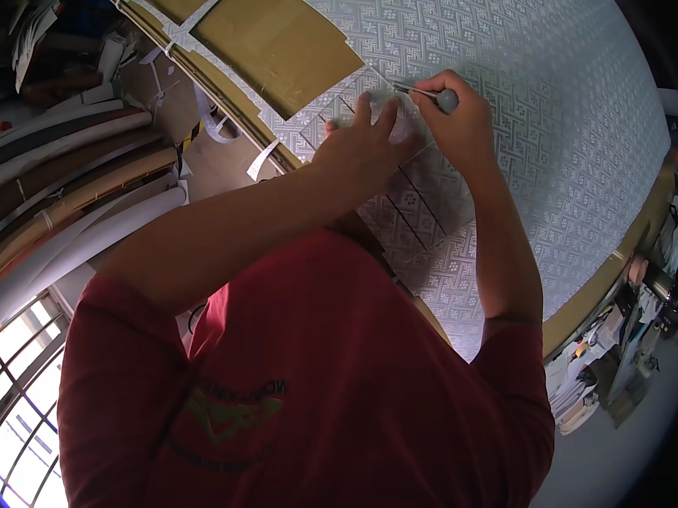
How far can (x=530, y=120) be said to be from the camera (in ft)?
0.965

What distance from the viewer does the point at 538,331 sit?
0.851ft

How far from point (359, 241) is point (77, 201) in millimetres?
1215

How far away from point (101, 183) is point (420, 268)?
4.437ft

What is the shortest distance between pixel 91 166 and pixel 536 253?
2272mm

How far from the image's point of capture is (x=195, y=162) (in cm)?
121.2

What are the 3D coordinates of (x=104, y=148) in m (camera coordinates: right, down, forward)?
(-1.534, -0.704, 1.078)

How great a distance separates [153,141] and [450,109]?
1.558 meters

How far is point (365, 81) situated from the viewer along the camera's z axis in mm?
295

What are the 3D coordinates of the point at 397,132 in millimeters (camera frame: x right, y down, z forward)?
(84, -166, 324)

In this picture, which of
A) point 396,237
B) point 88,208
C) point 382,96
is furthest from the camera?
point 88,208

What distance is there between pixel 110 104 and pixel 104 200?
91.1cm

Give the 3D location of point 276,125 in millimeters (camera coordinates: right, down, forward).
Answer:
(-85, -180, 326)

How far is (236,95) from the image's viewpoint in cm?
31.0

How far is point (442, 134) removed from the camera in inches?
9.62

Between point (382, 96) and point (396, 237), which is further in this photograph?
point (396, 237)

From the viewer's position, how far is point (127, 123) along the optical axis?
1061 mm

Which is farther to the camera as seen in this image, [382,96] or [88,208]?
[88,208]

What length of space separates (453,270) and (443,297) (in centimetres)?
5.4

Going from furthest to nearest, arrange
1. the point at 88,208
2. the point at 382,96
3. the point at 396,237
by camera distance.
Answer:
the point at 88,208
the point at 396,237
the point at 382,96

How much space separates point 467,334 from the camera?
464 mm

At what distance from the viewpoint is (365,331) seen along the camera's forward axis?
225mm
